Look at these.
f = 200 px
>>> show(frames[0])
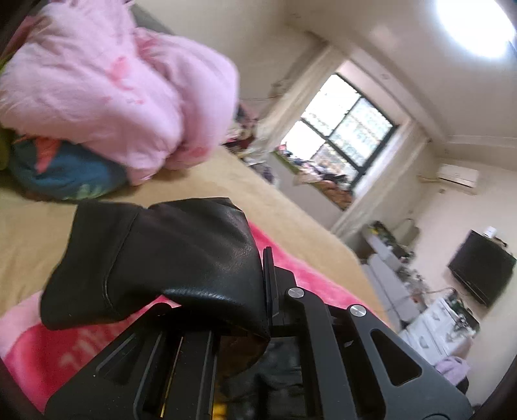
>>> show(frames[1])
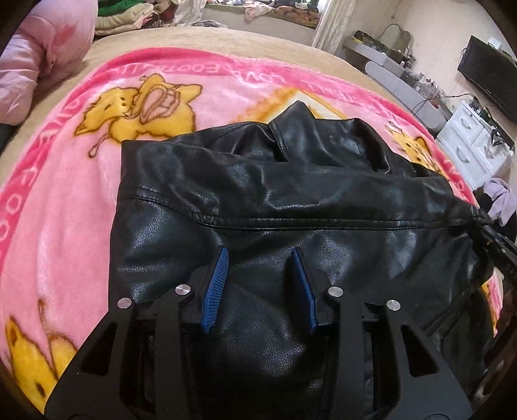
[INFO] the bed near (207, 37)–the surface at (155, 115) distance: 0.8 m.
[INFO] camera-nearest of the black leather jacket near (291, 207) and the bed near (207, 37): The black leather jacket.
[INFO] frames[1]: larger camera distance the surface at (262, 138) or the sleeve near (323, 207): The surface at (262, 138).
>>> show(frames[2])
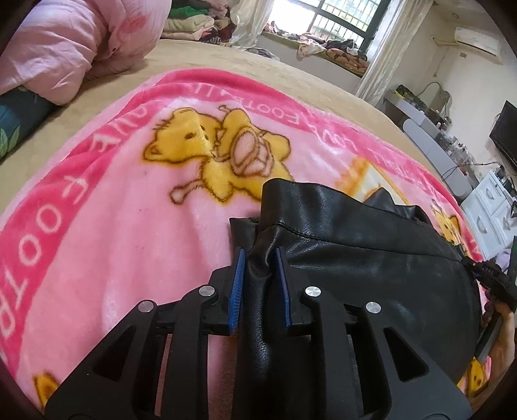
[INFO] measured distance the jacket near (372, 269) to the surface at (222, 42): 2.1 m.
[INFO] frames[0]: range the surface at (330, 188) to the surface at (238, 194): 2.2 m.
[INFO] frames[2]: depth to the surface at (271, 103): 0.4 m.
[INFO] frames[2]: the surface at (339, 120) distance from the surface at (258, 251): 0.5 m.
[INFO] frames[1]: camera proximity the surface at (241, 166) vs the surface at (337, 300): The surface at (337, 300).
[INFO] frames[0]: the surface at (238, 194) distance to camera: 1.1 m.
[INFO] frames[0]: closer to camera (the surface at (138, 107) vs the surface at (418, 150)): The surface at (138, 107).
